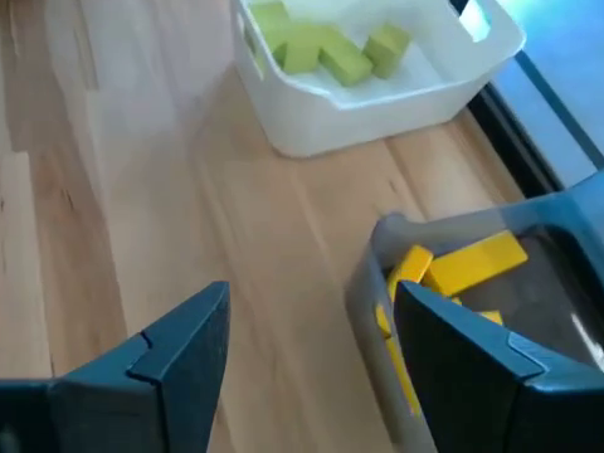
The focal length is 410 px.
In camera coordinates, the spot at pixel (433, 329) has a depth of 86 millimetres.
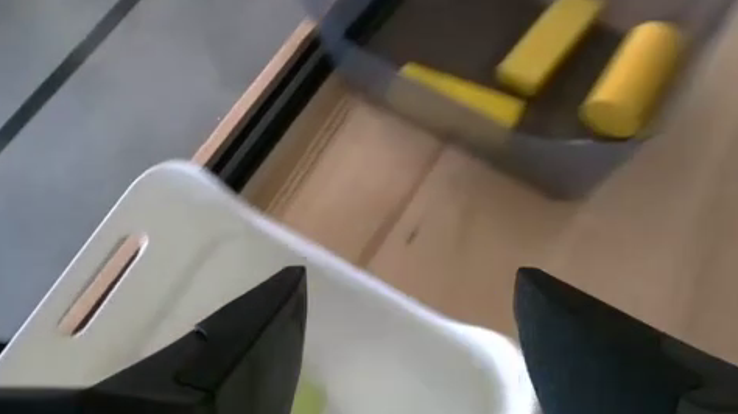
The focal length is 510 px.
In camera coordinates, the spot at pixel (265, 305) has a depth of 83 millimetres.
